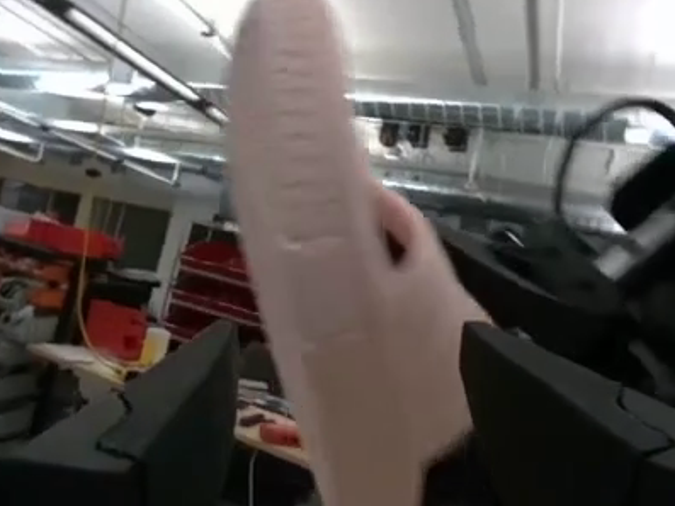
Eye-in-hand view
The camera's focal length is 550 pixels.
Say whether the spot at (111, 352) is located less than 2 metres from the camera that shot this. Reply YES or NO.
NO

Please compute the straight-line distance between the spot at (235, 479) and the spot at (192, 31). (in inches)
121.2 inches

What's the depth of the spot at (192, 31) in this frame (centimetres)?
394.1 centimetres

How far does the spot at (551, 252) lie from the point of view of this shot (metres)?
0.213 metres

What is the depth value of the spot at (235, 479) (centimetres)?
251.9 centimetres

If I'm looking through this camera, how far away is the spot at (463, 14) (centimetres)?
322.9 centimetres

